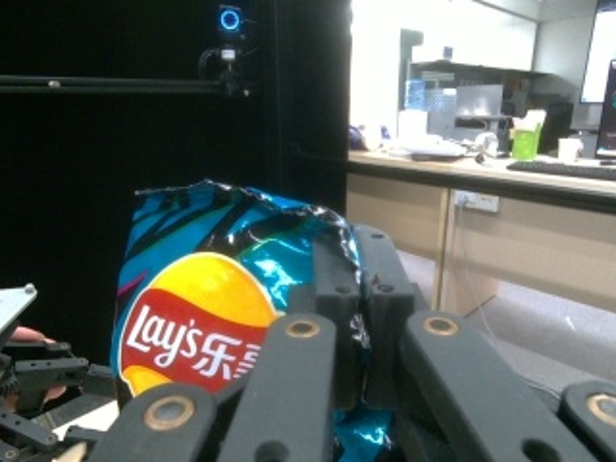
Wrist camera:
What is the true 3D distance from the spot at <22, 233> to the spot at <441, 160> in m? -> ~1.44 meters
depth of the spot at <83, 278>
In m, please. -> ~1.24 meters
For this image, determine the depth of the spot at <578, 24>. In m, please. -> ~3.64 meters
Distance between the spot at <578, 24> and the spot at <486, 303> please
In m, please. -> ~3.06 meters
How far off is the spot at <441, 160> from whoever took this picture in m? -> ~1.67 meters
The spot at <486, 303> closer than 4 meters to the lens? -> yes
Estimate the distance between the camera and the spot at <22, 233>. In m, please. -> ~1.10 meters
